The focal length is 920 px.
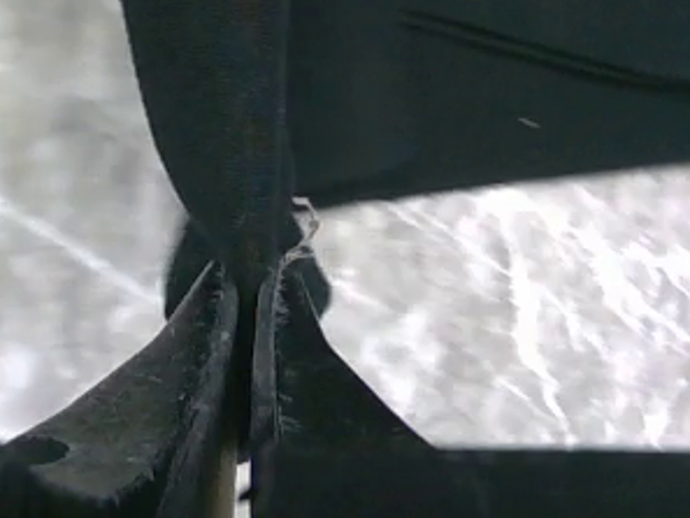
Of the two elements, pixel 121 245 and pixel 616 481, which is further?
pixel 121 245

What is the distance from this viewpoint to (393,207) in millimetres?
326

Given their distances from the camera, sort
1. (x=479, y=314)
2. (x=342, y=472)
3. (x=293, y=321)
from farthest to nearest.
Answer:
(x=479, y=314), (x=293, y=321), (x=342, y=472)

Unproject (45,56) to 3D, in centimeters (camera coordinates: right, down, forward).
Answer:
(-9.8, -6.6, 28.9)

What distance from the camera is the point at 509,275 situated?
34.1cm

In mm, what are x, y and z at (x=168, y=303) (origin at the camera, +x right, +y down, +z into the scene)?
(-62, 15, 318)

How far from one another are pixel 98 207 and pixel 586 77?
0.175 m

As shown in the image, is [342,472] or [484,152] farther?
[484,152]

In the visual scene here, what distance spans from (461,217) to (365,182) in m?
0.038

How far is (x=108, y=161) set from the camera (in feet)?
0.991

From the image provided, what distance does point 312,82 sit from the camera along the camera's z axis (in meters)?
0.301

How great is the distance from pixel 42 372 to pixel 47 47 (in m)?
0.112

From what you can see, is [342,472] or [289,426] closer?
[342,472]

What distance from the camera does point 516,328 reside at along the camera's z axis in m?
0.347

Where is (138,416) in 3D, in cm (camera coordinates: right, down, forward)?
(-1.9, 1.5, 8.6)

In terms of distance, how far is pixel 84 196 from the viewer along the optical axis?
303mm

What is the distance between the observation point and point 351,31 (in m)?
0.300

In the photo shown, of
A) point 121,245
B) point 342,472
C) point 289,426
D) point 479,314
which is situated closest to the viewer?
point 342,472

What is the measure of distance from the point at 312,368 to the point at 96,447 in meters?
0.029

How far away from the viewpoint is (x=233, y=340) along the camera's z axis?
0.366 feet

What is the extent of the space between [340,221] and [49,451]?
0.252 meters

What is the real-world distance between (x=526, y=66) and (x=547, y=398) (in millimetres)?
126

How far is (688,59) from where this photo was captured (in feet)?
1.067
